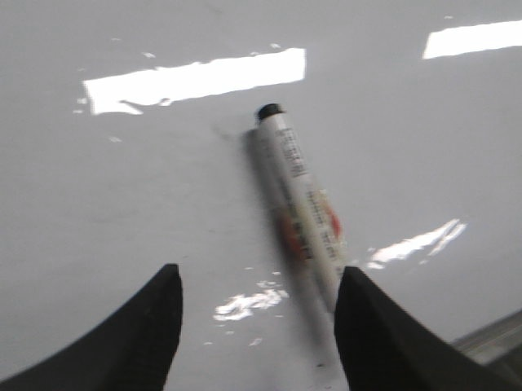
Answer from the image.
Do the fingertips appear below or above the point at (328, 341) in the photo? above
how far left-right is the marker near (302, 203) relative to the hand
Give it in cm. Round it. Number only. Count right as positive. 2
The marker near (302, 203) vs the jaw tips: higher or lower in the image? higher
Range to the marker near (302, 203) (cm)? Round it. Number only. 20
